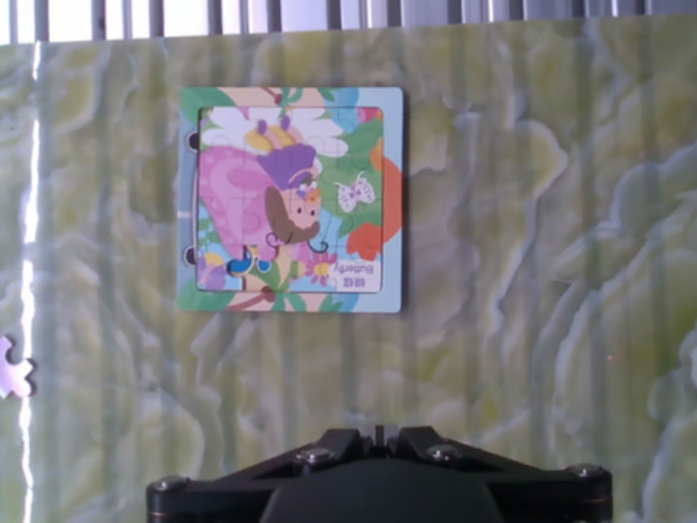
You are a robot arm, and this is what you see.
What's the depth to the point at 588,253 (inches)?
16.4 in

Find the depth of the point at 546,170. Use inches.
16.5 in

Give an estimate of the distance between the point at 202,268 and the point at 339,253. Use inches.
3.6 in

how far the point at 546,170 from the point at 218,42
Use inches.
9.2 in

Estimate the distance that separates the point at 610,115 and the point at 588,253. Use inches.
3.6 in

